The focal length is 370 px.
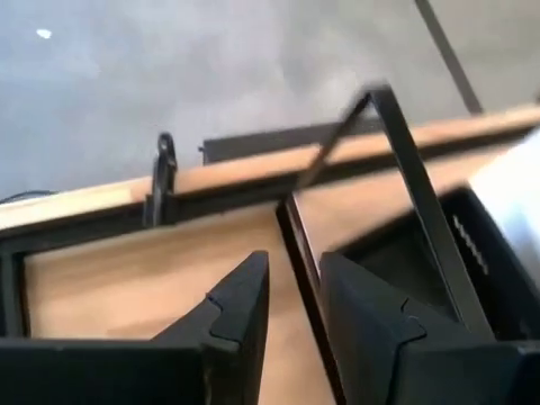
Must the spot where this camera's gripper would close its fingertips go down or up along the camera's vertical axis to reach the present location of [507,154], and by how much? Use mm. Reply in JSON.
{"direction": "up", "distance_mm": 53}

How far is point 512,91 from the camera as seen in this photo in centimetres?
156.2

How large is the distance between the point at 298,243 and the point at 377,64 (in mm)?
1391

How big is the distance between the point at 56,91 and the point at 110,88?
0.173m

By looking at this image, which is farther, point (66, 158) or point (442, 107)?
point (442, 107)

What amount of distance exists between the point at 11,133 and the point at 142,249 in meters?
1.139

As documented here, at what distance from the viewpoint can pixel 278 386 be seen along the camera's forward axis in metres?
0.281

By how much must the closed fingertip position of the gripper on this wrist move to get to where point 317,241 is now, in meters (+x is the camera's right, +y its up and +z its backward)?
(0.027, -0.009, -0.167)

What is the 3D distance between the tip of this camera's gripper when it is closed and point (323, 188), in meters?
0.189

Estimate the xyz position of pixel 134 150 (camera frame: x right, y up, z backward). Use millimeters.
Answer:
(-445, 171, -1192)

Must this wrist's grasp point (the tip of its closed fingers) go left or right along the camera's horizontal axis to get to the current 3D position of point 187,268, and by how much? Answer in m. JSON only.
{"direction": "left", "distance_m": 0.077}

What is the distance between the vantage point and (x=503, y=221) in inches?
10.21

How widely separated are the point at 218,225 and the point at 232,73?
3.805 feet

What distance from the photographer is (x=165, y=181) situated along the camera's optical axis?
287mm

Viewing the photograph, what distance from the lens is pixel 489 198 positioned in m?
0.270

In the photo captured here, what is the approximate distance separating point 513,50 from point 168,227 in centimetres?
194.9

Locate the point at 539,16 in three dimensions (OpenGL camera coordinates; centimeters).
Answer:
(132.1, 91.3, -178.4)

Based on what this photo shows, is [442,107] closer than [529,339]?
No

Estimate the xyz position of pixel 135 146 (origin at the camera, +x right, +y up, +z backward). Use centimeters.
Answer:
(-44.3, 18.3, -119.7)

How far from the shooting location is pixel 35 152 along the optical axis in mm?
1137

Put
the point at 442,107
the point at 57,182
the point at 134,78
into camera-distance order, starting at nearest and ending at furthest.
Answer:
the point at 57,182 < the point at 134,78 < the point at 442,107

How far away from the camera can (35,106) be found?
118.8cm

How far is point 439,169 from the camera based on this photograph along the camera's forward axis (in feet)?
1.071

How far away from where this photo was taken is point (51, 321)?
0.877 ft

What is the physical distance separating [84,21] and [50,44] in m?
0.152

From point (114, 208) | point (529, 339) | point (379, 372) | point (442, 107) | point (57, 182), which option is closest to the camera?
point (379, 372)

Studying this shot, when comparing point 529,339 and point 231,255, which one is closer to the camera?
point 529,339
